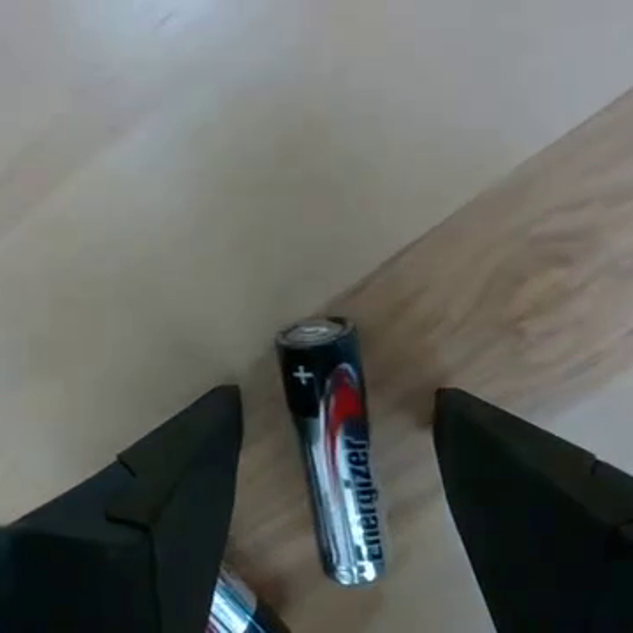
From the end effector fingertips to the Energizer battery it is 1.5 cm.
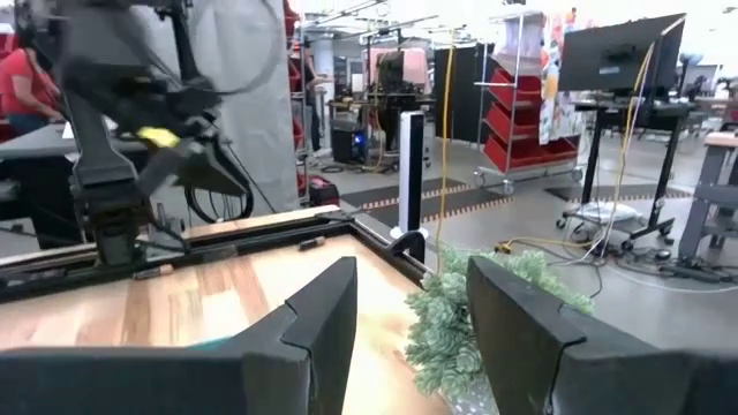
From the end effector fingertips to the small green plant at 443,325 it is 17.8 cm.
